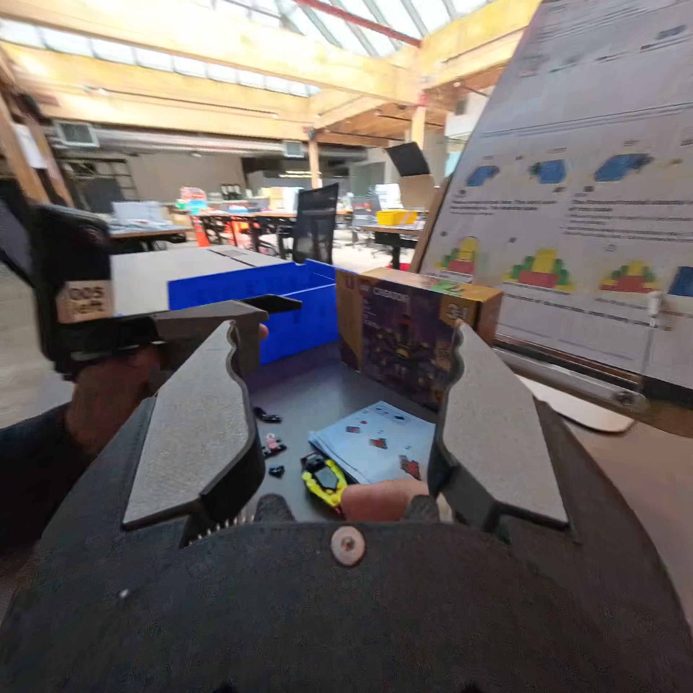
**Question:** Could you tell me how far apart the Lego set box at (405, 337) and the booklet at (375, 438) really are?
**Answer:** About 11.2 centimetres

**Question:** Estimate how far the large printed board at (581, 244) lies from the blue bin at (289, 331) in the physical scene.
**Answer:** About 36.5 centimetres

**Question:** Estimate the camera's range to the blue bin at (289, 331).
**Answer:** About 44.8 centimetres

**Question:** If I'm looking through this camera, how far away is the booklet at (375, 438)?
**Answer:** About 27.8 centimetres

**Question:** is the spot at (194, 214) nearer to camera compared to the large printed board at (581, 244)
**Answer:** No

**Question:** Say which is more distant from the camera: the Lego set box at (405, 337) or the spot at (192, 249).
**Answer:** The spot at (192, 249)

